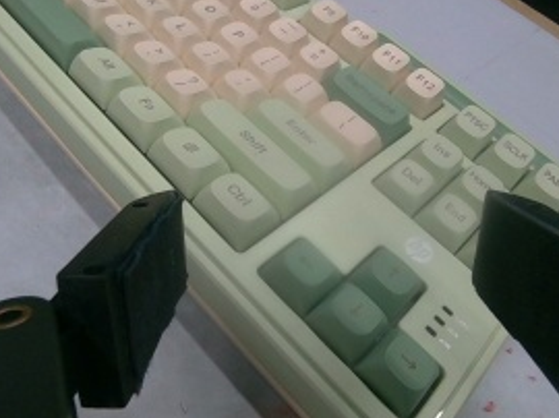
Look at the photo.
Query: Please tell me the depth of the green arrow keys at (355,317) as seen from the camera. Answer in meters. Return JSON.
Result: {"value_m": 0.123}
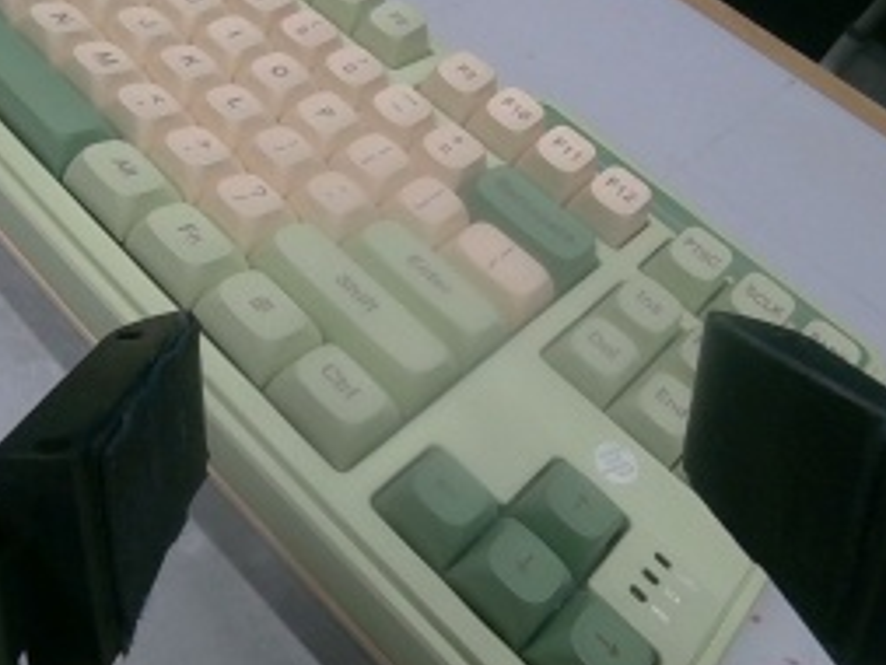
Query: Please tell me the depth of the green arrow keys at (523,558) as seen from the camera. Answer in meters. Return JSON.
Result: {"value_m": 0.136}
